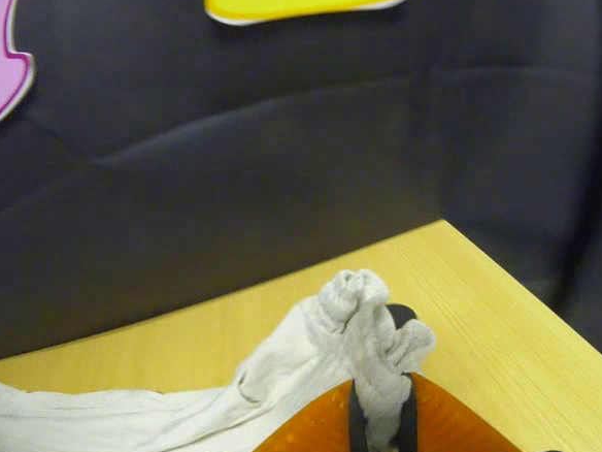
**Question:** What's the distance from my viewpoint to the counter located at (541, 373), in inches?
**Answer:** 7.0 inches.

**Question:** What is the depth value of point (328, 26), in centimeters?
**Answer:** 23.0 centimeters.

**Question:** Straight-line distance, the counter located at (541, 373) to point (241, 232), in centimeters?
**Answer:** 31.9 centimeters.

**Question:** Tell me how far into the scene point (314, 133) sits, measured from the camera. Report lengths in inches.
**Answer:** 11.6 inches.

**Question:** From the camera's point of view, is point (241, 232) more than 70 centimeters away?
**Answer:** No.

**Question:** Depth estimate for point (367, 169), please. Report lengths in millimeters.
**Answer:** 335 millimeters.

